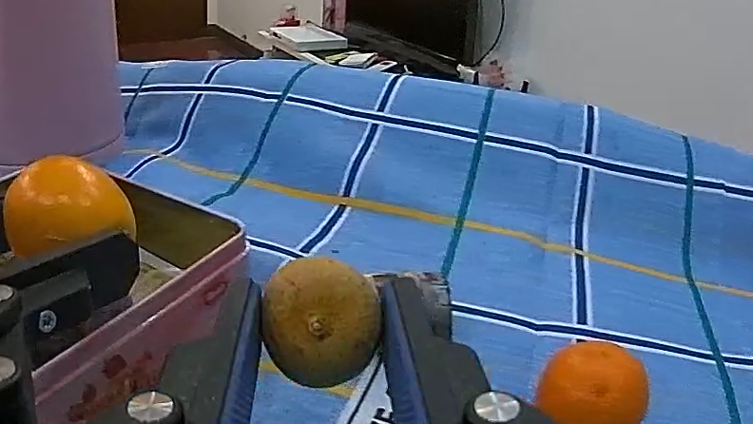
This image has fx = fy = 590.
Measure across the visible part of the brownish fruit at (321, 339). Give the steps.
Real span ≈ 2.7 cm
Edge pixels: (321, 257), (321, 388)
Span in pixels = 388 − 257 = 131 px
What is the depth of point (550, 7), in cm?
162.5
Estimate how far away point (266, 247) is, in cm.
32.9
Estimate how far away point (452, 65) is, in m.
1.832
